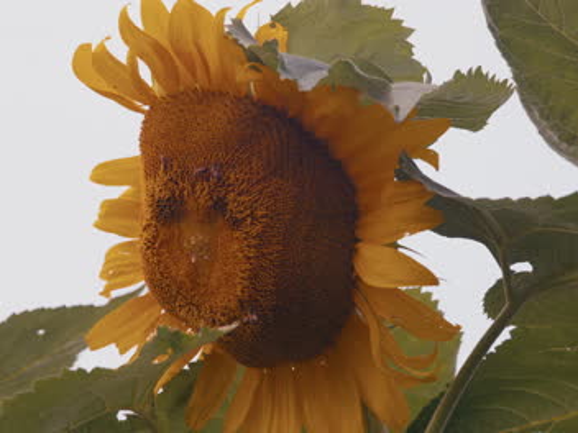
estimated depth of the brown seed disc at (247, 227): 85 cm
camera-to-drooping petal at (389, 268) distance: 83 cm
distance from the drooping petal at (389, 268) to the brown seed disc at (247, 227): 9 cm
